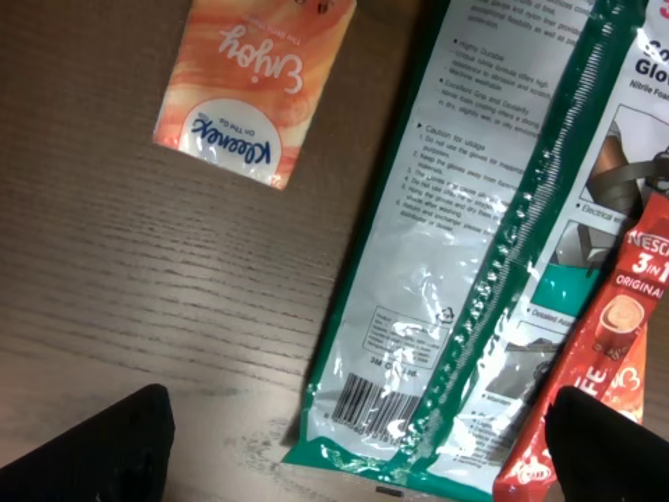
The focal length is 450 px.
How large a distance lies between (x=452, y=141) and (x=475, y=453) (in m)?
0.15

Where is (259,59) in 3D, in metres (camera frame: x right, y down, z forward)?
(-0.026, -0.067, 0.159)

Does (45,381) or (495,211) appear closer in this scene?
(495,211)

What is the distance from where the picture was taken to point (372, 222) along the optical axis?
0.631ft

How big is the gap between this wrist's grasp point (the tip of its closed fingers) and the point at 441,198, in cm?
11.2

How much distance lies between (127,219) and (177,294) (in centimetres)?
4.0

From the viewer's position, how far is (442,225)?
0.19 metres

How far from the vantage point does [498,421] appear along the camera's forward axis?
21.3 centimetres

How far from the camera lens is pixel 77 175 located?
19.1 centimetres

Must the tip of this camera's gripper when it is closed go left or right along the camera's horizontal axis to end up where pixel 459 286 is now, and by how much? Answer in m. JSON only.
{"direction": "right", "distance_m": 0.051}

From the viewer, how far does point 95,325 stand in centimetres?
21.1

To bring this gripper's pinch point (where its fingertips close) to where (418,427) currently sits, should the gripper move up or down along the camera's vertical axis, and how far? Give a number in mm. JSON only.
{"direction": "down", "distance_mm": 52}

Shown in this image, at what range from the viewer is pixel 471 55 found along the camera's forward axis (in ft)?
0.56

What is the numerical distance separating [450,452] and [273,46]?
20.0cm

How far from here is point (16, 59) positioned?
6.94 inches

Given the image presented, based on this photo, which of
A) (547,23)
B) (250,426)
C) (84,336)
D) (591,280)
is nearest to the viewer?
(547,23)

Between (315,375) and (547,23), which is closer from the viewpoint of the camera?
(547,23)

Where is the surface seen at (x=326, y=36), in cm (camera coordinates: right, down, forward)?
(-0.3, -7.5, 16.0)

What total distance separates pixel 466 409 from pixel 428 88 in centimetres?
14.6

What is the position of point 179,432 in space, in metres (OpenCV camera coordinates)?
(-0.079, 0.093, 0.233)

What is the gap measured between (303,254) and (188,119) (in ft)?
0.26

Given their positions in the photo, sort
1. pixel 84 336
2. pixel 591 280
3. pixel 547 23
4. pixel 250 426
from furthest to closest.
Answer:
pixel 250 426
pixel 84 336
pixel 591 280
pixel 547 23

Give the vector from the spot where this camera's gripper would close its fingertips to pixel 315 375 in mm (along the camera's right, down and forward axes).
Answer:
(-12, 27, 125)

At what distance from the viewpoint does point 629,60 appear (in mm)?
166

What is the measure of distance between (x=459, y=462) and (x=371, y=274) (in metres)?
0.11

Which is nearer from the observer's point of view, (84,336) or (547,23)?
(547,23)

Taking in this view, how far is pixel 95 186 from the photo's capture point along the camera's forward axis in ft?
0.63
